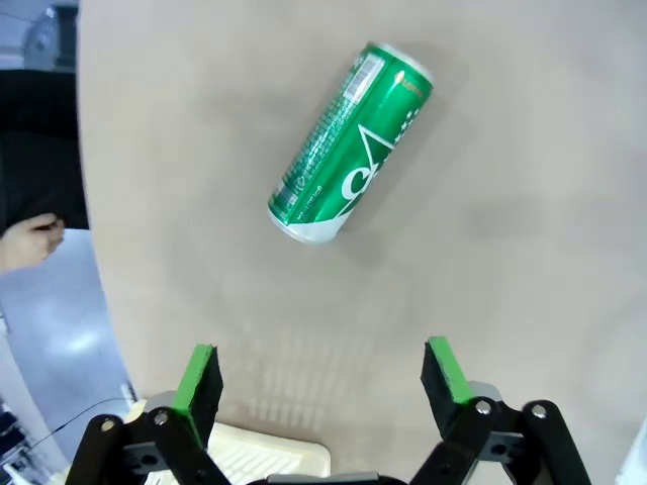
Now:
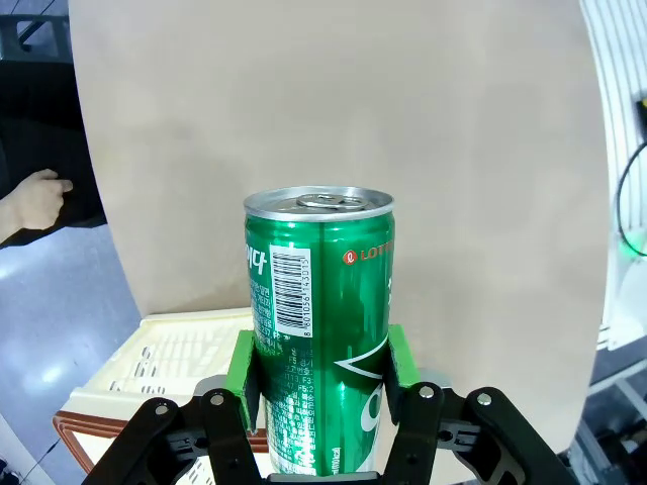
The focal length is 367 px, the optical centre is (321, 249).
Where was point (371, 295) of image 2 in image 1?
moved
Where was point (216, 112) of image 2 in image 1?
[217, 233]
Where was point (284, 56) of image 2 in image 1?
hidden
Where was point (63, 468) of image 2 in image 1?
[70, 440]
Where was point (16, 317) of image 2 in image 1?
[51, 296]
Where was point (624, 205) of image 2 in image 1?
out of view
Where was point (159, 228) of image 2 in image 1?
[154, 332]
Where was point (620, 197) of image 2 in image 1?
out of view
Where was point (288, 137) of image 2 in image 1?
[294, 283]
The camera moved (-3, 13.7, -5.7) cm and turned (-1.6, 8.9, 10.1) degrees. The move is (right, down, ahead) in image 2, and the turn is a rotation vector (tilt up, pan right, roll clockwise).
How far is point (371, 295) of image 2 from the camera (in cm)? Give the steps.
Match in image 1: it moved, so can't triangulate
Depth ≈ 11.5 cm
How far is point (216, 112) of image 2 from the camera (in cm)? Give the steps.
Match in image 1: (217, 233)
Lens distortion: too large to triangulate
Depth ≈ 34.5 cm
